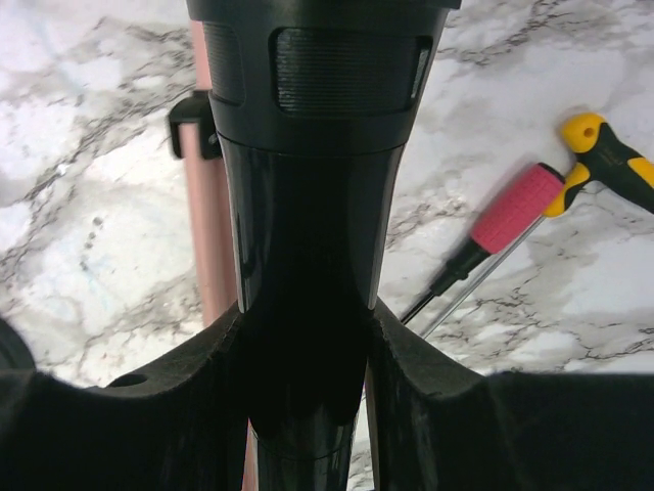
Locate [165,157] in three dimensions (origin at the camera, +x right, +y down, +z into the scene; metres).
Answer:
(-0.099, -0.055, 0.239)

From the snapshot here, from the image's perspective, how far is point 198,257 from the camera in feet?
0.681

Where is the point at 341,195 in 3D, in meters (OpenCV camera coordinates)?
(0.002, -0.009, 0.073)

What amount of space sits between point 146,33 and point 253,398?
0.207m

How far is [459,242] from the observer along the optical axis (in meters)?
0.249

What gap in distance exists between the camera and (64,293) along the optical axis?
0.274 meters

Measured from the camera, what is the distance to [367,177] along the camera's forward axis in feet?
0.237

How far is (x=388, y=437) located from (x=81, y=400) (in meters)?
0.052

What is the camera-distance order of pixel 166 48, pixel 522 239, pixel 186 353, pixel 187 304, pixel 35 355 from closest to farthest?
1. pixel 186 353
2. pixel 166 48
3. pixel 522 239
4. pixel 187 304
5. pixel 35 355

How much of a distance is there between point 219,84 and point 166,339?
253mm

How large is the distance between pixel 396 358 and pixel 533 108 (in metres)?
0.197

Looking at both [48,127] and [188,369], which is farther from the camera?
[48,127]

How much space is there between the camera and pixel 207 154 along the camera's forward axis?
183 mm

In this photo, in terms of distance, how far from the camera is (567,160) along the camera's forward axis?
22.8cm

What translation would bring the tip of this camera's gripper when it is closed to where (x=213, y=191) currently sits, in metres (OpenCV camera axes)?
(-0.051, -0.047, 0.045)

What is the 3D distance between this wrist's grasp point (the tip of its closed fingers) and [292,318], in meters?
0.062

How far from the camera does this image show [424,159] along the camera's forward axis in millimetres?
233

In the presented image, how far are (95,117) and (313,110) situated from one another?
0.737ft

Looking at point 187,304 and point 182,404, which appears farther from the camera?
point 187,304

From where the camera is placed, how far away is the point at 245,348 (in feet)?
0.346

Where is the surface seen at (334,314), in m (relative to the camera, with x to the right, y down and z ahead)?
(0.001, 0.014, 0.088)

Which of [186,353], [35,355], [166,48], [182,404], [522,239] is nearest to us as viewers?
[182,404]

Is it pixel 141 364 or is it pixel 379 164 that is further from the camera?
pixel 141 364

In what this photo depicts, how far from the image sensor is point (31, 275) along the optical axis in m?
0.271

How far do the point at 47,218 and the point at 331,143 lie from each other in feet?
0.865

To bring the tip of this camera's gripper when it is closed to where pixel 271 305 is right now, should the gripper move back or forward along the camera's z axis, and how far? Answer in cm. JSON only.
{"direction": "back", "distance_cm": 6.2}

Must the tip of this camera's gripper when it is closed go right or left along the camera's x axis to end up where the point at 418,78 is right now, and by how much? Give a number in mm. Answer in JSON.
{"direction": "right", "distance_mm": 21}
